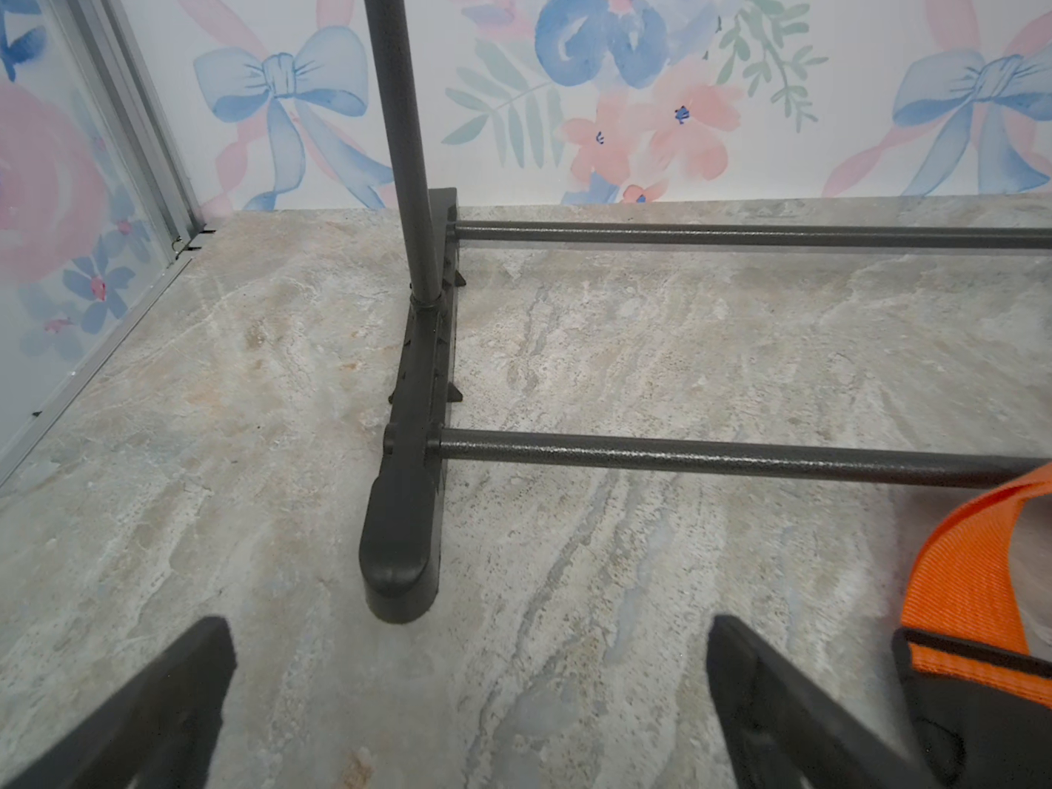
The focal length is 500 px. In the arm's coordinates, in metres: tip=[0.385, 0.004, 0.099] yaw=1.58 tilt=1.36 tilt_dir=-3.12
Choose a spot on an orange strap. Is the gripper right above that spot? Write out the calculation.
Orange strap: at (962, 602)
Going straight down, the gripper lands at: (487, 775)
Gap right in the picture ≈ 0.167 m
Gap up in the picture ≈ 0.040 m
Picture right, in the arm's axes = (cos(yaw), sin(yaw)) = (cos(1.58), sin(1.58)) = (-0.009, 1.000)
Picture up, in the arm's axes = (-sin(yaw), cos(yaw)) = (-1.000, -0.009)
Move = gap right × picture right + gap up × picture up = 0.167 × (-0.009, 1.000) + 0.040 × (-1.000, -0.009) = (-0.042, 0.167) m
Goal = tip + move = (0.385, 0.004) + (-0.042, 0.167) = (0.343, 0.171) m
Distance to move = √((-0.042)² + 0.167²) = 0.172 m
Lined up (within 0.02 m)? 0.172 ≥ 0.02, so no
